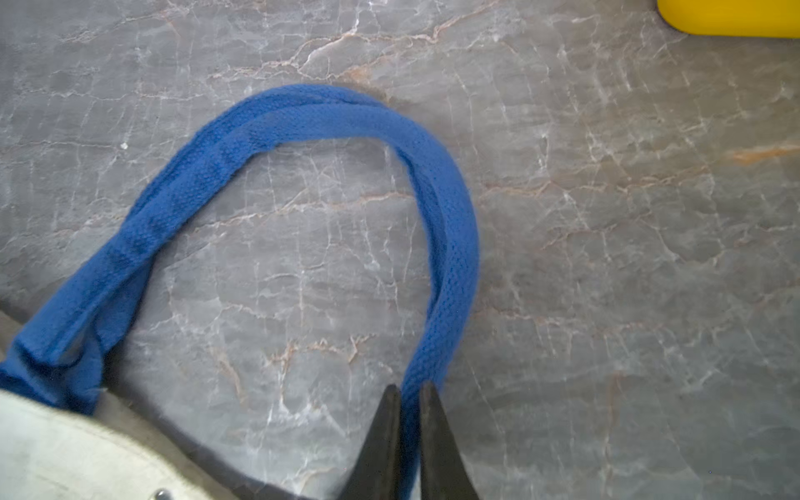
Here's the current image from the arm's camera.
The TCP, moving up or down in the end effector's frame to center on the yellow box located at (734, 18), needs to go 11.8 cm up.
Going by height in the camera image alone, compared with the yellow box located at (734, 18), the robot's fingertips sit lower.
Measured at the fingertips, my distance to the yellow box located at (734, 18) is 22.0 cm.
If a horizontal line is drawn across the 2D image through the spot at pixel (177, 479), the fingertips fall above it.
